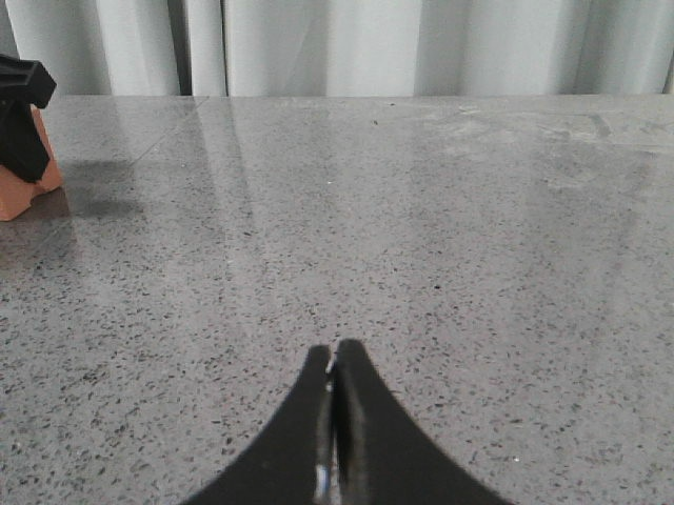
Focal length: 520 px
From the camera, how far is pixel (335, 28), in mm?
That's 618 millimetres.
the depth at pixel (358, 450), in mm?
It's 74 millimetres away.
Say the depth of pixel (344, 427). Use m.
0.088 metres.
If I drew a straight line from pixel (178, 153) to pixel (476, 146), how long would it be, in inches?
My estimate is 10.6 inches.
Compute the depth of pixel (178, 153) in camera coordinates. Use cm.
Somewhere near 46.8 centimetres.
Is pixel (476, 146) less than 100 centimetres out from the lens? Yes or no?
yes
